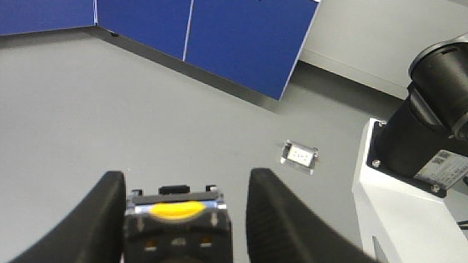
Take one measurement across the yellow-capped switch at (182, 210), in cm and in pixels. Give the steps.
Actual span ≈ 1.5 cm
Edges: (149, 212), (203, 209)
Span in pixels = sqrt((203 - 149)^2 + (212 - 209)^2) = 54 px
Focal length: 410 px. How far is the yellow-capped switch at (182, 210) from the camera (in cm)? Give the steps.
Distance = focal length * actual span / span in pixels = 410 * 1.5 / 54 = 11.4 cm
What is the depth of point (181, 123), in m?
1.466
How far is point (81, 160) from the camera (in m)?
1.330
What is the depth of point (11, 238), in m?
1.141
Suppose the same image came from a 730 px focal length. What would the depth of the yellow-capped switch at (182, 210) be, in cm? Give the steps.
Distance = focal length * actual span / span in pixels = 730 * 1.5 / 54 = 20.3 cm
